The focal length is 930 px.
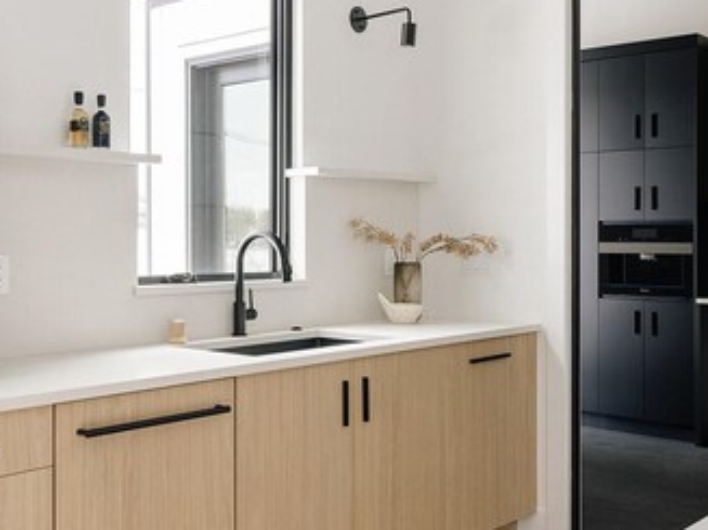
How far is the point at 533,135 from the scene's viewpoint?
385cm

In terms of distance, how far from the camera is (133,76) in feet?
10.2

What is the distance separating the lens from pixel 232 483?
2578 millimetres

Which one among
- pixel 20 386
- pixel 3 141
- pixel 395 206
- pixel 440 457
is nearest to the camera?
pixel 20 386

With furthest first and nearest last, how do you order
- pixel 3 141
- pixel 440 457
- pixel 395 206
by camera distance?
pixel 395 206
pixel 440 457
pixel 3 141

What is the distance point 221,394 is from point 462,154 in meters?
1.95

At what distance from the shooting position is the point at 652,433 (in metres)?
4.35

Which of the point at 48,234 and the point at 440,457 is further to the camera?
the point at 440,457

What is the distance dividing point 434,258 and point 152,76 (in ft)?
5.17

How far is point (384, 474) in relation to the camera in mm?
3122

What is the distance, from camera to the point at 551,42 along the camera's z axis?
3.79m

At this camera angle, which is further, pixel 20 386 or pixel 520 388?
pixel 520 388

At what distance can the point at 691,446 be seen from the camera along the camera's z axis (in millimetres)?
4240

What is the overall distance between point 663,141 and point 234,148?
2062mm

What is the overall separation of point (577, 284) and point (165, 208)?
1.70m

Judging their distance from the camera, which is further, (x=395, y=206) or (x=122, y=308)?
(x=395, y=206)

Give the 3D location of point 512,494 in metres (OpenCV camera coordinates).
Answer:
(0.61, 0.90, 3.75)

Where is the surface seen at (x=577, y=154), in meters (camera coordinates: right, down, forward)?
(0.90, -0.45, 3.83)

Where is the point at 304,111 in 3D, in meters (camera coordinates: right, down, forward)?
(-0.20, -0.61, 3.67)

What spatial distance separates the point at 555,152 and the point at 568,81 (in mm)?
289

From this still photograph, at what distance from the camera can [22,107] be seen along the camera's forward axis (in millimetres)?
2671

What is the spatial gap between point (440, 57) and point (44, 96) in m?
1.98

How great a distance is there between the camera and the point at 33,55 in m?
2.70
